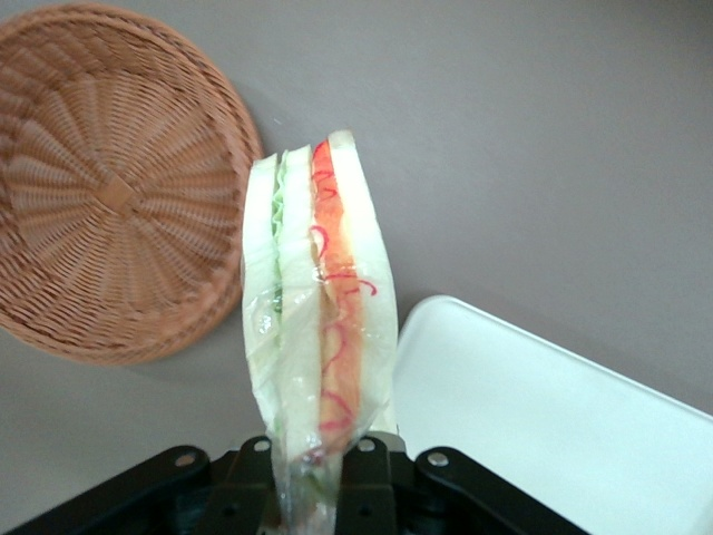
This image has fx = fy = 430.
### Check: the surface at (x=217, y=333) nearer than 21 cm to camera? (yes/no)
No

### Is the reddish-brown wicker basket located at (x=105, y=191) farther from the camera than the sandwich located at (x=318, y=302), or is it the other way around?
The reddish-brown wicker basket

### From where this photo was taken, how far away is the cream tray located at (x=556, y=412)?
42.6 cm

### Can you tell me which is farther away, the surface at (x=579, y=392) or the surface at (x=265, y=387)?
The surface at (x=579, y=392)

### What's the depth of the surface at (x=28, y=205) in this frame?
40.0 cm

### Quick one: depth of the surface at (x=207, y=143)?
38.4 cm

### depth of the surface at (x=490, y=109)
38.9 cm

